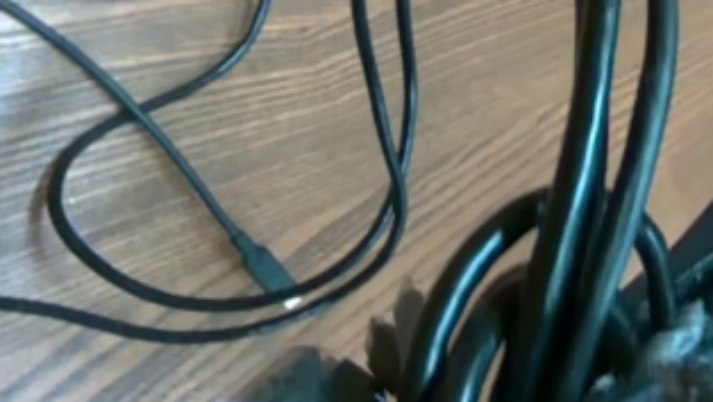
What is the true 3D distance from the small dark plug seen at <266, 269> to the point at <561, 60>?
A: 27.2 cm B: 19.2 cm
A
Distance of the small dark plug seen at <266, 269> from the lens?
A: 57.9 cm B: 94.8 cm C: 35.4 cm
C
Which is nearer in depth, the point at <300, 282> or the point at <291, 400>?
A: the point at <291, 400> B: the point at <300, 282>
A
